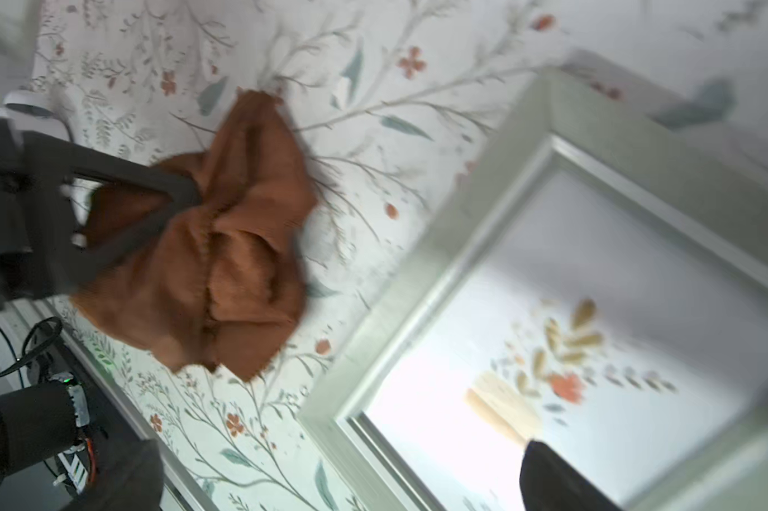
Give the depth of the rust-brown cloth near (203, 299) relative to the camera. ~8.1 inches.
Left/right offset of the rust-brown cloth with respect to the end effector? Left: 3.0 inches.
